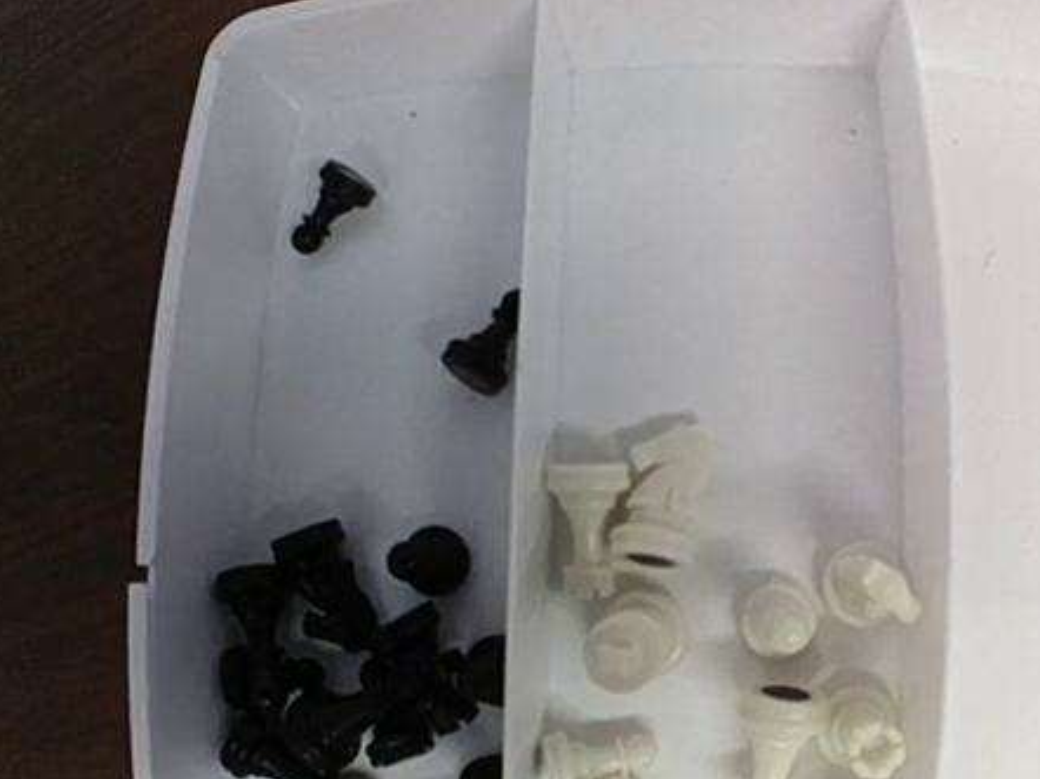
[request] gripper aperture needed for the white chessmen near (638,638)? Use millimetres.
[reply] 24
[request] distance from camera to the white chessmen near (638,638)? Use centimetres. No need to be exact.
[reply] 16
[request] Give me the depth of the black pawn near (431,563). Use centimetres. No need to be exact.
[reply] 17
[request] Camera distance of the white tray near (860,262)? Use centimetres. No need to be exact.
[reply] 17
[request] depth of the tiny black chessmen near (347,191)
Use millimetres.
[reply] 178
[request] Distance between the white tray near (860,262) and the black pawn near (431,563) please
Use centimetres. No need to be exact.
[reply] 12
